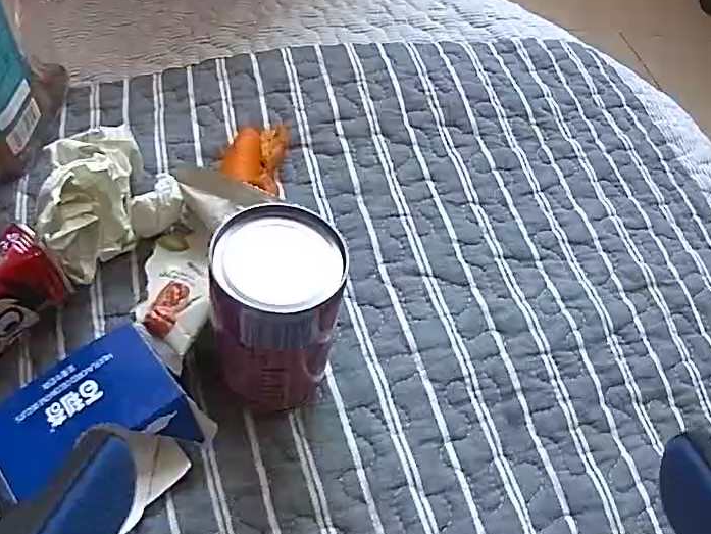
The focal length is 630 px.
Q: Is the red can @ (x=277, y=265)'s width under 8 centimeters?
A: yes
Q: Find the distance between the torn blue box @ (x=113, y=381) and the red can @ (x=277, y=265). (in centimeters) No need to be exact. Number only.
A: 10
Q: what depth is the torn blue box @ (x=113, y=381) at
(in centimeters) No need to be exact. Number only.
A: 25
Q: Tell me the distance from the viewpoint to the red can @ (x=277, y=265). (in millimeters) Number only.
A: 226
